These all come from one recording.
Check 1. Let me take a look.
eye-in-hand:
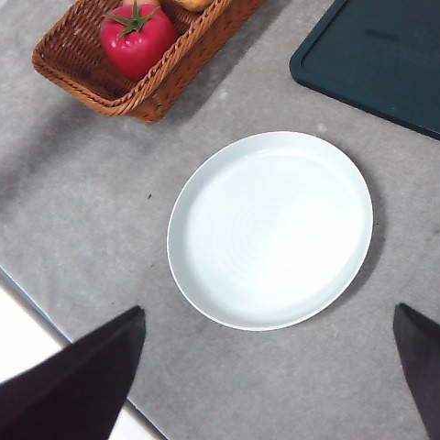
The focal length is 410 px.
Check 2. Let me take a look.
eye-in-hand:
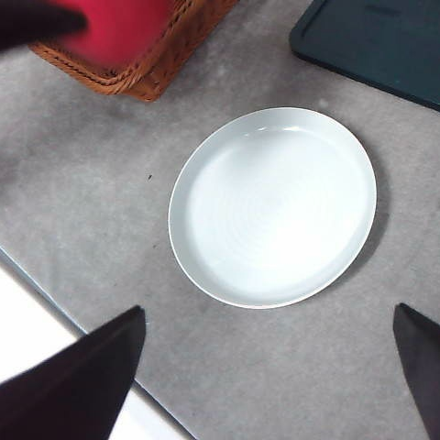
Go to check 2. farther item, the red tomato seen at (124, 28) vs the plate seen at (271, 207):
plate
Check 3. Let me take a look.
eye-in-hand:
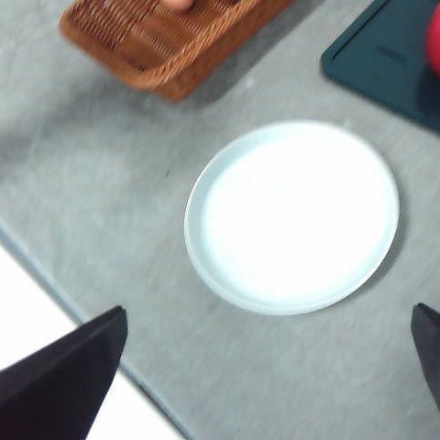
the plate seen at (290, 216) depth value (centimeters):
37.1
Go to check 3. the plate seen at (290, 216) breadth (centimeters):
18.8
